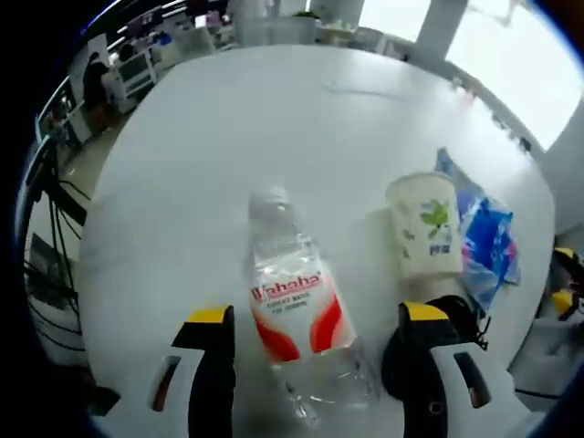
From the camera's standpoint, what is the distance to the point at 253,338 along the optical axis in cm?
12.5

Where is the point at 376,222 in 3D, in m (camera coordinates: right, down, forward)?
(0.065, -0.003, 0.184)

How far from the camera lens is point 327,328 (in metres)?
0.08

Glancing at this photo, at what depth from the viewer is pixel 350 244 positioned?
0.17 meters

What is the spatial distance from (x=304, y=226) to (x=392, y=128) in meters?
0.24

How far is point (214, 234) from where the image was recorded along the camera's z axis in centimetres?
15.9

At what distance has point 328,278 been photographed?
0.10 meters

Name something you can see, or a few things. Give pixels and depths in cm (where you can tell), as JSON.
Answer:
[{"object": "blue plastic bag", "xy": [487, 255]}, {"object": "coiled black cable", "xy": [456, 315]}, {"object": "clear water bottle", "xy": [297, 310]}, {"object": "white tabletop", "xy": [210, 155], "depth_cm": 20.3}, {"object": "white paper cup", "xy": [426, 226], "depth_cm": 12.4}]

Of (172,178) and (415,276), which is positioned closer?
(415,276)

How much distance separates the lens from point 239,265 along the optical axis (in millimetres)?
150

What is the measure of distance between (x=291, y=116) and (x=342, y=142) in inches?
3.56

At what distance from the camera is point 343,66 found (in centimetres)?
43.5

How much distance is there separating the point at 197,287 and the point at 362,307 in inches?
5.44

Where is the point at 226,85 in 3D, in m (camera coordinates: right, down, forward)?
(-0.180, -0.298, 0.306)

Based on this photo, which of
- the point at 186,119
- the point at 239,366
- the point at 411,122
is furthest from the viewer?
the point at 411,122

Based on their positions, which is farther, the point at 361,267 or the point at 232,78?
the point at 232,78

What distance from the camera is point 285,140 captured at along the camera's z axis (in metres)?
0.23

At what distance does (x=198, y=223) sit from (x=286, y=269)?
117 millimetres
